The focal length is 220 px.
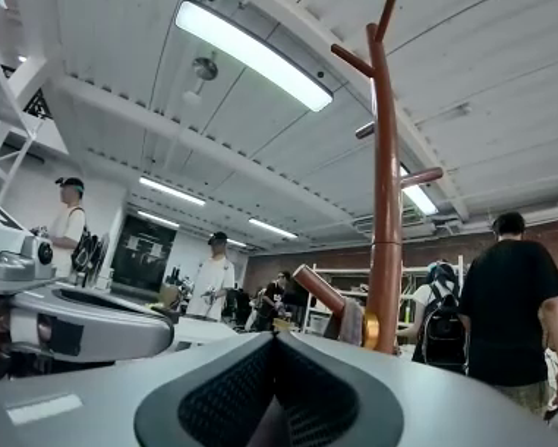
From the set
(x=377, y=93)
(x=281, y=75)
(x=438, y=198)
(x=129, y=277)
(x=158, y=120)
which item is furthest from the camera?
(x=129, y=277)

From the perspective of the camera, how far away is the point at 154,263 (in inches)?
182.31

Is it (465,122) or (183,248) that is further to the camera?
(183,248)

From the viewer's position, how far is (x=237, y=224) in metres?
4.612

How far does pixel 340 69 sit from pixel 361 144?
1.085m

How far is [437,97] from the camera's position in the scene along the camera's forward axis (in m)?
1.521

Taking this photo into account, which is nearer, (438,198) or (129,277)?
(438,198)

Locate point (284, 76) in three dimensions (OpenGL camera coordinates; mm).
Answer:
(43, 1003, -1363)

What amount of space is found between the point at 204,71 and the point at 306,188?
7.891 ft

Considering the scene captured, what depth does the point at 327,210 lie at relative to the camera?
12.418 ft

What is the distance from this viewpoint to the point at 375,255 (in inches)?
8.81

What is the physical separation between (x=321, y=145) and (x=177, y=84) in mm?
1709

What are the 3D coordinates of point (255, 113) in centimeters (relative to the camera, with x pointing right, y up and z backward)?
(-24.6, 117.4, -222.2)

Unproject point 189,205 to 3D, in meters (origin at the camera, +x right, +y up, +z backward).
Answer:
(-1.897, 0.380, -4.500)

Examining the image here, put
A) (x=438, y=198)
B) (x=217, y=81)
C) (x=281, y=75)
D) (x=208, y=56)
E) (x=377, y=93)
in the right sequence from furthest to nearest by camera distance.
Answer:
1. (x=438, y=198)
2. (x=217, y=81)
3. (x=208, y=56)
4. (x=281, y=75)
5. (x=377, y=93)

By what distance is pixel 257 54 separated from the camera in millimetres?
1245

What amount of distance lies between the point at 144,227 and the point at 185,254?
117.9 centimetres

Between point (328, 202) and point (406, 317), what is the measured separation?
2235 millimetres

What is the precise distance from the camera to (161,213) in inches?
179.47

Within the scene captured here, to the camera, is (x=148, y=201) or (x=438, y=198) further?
(x=148, y=201)

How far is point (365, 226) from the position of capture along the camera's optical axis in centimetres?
392.8

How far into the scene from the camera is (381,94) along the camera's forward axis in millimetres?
293

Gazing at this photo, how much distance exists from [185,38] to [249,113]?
3.198 feet
